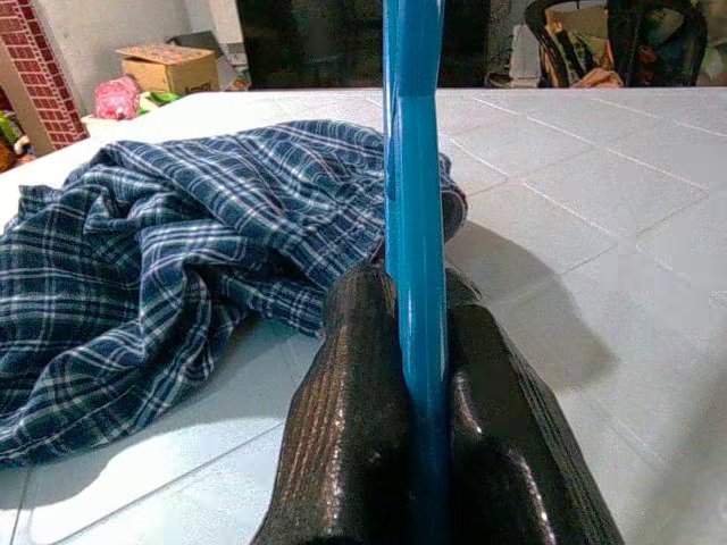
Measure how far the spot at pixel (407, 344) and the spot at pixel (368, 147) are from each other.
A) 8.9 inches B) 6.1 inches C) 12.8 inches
A) 8.9 inches
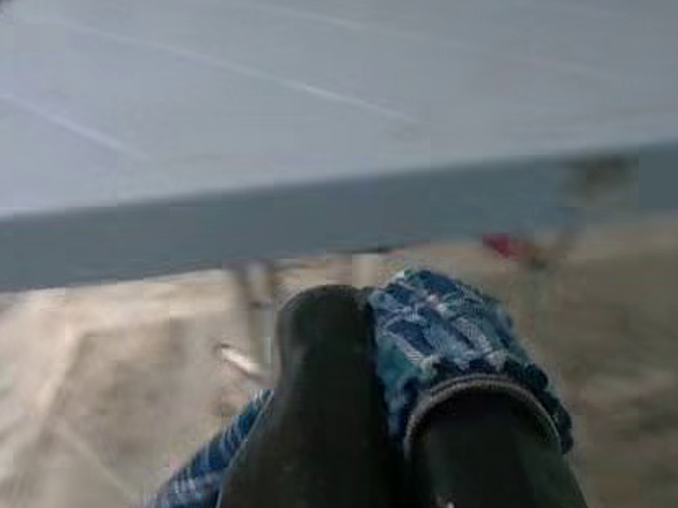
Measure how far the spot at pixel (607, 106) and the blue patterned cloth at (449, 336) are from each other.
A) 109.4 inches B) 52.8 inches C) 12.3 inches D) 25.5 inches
C) 12.3 inches
